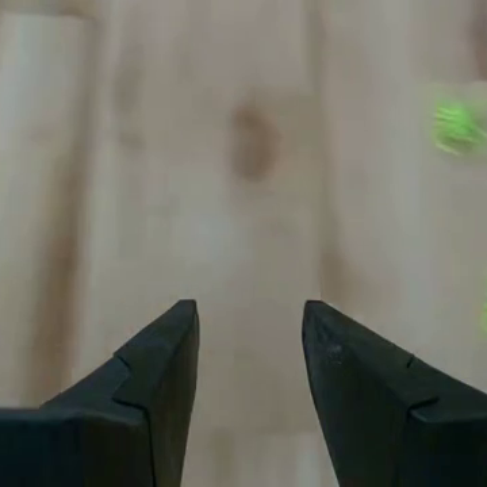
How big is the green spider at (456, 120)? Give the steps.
Actual size: about 2.6 cm
Edges: (448, 99), (468, 152)
Size in the image = sqrt((468 - 448)^2 + (152 - 99)^2) = 57 px
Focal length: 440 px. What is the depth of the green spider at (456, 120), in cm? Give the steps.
Depth = focal length * actual size / size in the image = 440 * 2.6 / 57 = 20.1 cm
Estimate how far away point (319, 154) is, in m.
0.182
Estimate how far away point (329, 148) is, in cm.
18.3
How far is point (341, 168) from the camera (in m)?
0.181
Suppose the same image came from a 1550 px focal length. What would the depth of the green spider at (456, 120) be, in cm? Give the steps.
Depth = focal length * actual size / size in the image = 1550 * 2.6 / 57 = 70.7 cm
